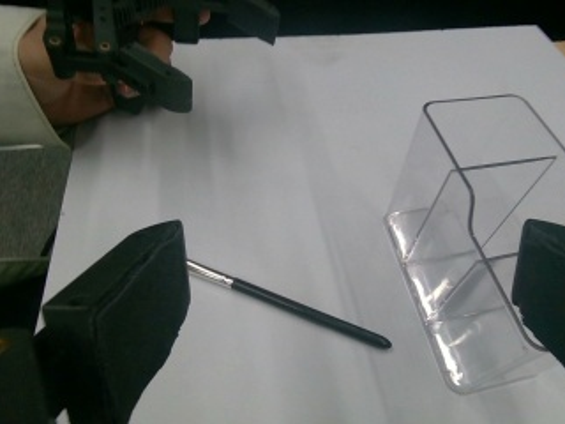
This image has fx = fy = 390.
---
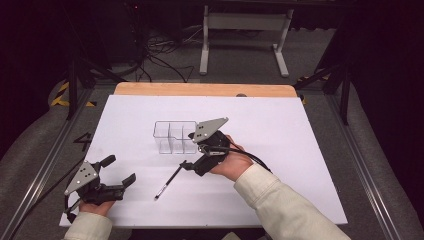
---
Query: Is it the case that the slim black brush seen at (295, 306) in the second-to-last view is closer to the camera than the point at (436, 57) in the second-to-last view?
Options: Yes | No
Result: Yes
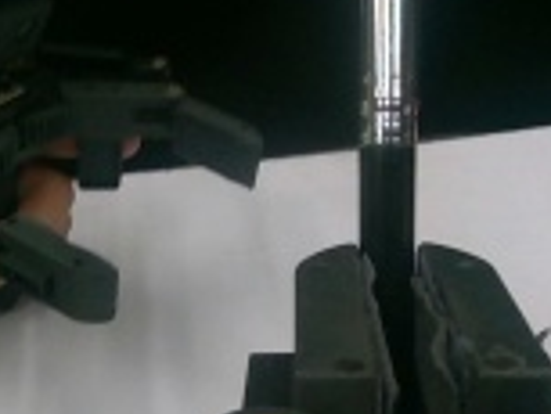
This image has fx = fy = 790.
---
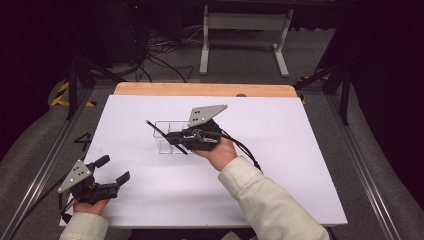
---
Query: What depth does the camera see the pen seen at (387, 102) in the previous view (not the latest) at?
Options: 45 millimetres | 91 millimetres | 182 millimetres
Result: 91 millimetres
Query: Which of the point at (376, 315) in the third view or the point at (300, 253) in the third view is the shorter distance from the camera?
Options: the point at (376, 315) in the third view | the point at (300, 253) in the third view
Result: the point at (376, 315) in the third view
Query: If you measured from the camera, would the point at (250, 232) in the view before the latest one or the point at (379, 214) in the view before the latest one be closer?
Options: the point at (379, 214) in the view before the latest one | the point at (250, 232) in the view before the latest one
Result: the point at (379, 214) in the view before the latest one
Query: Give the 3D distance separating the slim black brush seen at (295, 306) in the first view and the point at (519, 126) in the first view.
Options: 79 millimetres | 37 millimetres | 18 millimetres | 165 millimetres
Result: 165 millimetres
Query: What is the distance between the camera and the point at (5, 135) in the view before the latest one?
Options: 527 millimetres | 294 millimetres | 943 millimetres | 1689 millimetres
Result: 294 millimetres
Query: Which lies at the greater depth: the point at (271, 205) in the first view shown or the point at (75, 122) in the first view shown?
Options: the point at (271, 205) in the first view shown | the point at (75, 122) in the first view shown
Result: the point at (75, 122) in the first view shown
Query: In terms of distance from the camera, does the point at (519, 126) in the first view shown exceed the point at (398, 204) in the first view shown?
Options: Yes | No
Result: No
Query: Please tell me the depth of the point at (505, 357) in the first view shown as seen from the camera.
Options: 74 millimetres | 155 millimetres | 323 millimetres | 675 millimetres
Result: 155 millimetres
